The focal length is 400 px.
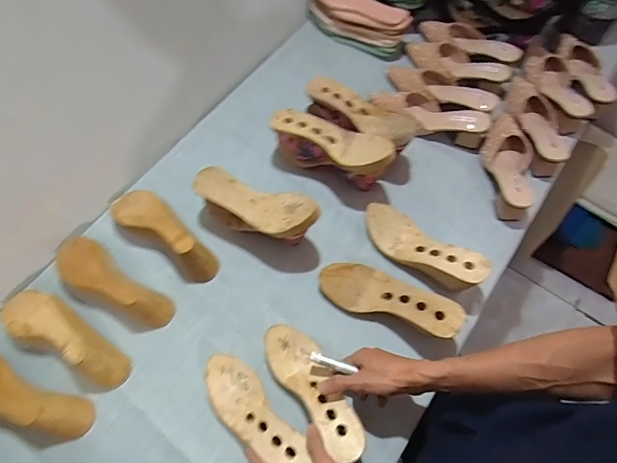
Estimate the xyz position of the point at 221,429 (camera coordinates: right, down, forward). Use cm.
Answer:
(-13.8, 31.2, 62.9)

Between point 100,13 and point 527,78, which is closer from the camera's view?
point 100,13

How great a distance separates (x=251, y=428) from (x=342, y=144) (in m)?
0.510

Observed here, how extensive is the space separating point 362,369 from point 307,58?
2.674ft

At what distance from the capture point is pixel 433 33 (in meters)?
1.028

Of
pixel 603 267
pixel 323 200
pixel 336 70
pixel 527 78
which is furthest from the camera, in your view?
pixel 603 267

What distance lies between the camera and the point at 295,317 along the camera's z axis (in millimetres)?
711

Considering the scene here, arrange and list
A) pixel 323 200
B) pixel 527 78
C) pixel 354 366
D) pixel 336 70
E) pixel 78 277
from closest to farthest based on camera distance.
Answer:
1. pixel 354 366
2. pixel 78 277
3. pixel 323 200
4. pixel 527 78
5. pixel 336 70

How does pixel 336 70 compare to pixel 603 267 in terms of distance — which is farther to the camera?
pixel 603 267

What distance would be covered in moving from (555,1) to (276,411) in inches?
39.66

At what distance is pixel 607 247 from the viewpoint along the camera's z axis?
155.2 centimetres

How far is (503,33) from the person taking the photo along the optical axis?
958 mm

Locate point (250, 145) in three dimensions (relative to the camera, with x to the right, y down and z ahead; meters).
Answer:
(-0.129, -0.190, 0.882)

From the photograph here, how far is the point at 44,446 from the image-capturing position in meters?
0.623

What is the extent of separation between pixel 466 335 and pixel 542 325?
3.357 feet

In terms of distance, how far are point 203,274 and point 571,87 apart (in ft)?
3.001

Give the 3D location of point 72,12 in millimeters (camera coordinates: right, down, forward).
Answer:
(-394, -367, 666)

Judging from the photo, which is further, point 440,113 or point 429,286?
point 440,113

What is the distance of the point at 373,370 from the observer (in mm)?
551

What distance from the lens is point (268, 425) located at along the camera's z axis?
58.4 cm

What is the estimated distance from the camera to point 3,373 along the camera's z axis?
61.1 centimetres

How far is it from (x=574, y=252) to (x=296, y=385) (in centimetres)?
141.4

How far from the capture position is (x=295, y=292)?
28.69 inches
